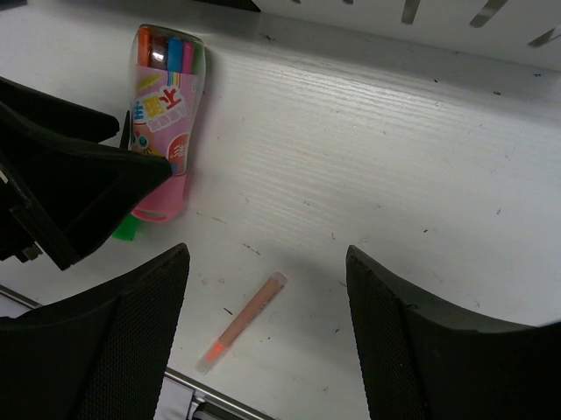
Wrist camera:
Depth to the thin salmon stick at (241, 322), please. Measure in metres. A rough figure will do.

0.29 metres

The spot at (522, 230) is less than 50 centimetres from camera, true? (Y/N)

Y

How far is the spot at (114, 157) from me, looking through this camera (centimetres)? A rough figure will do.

18 centimetres

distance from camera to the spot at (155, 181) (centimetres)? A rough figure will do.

21 centimetres

